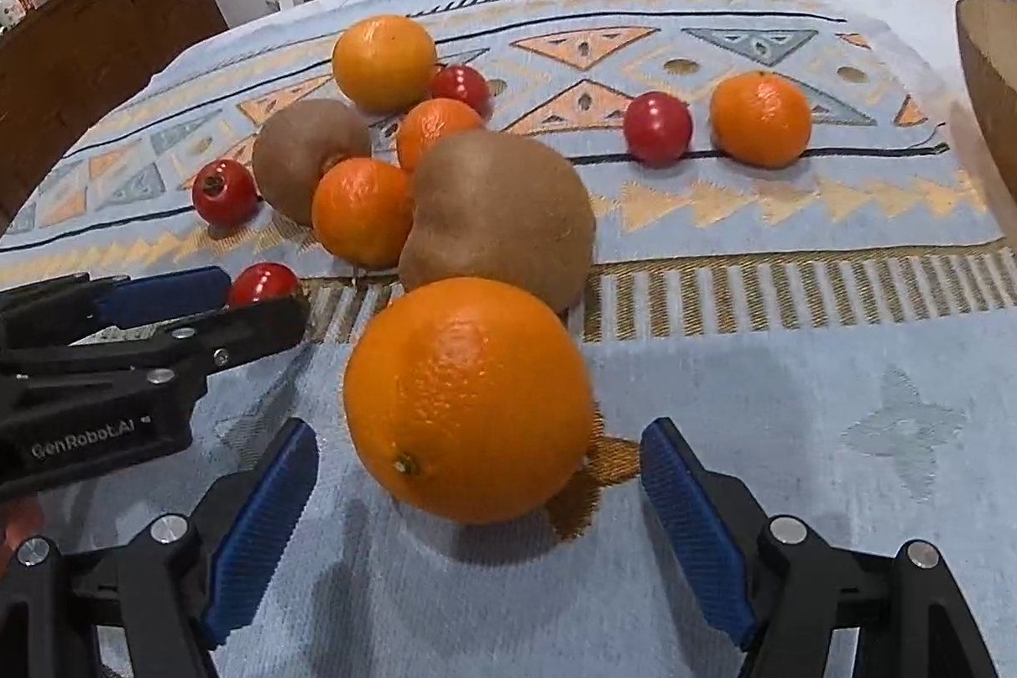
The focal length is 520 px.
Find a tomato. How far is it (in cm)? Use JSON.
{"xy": [659, 126], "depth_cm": 18.4}
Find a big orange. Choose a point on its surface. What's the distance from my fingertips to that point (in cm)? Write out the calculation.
Where the fingertips would meet: pixel (480, 435), depth ≈ 12.9 cm
Big orange: pixel (467, 388), depth ≈ 9.6 cm
Ahead = object depth − fingertip depth = 9.6 − 12.9 = -3.3 cm
Right of the fingertips ≈ -0.3 cm
Down from the fingertips ≈ -1.9 cm
Straight-line distance = √(ahead² + right² + down²) = √((-3.3)² + (-0.3)² + (-1.9)²) = 3.8 cm
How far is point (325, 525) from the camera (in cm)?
13.6
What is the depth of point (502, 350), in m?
0.099
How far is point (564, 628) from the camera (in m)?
0.105
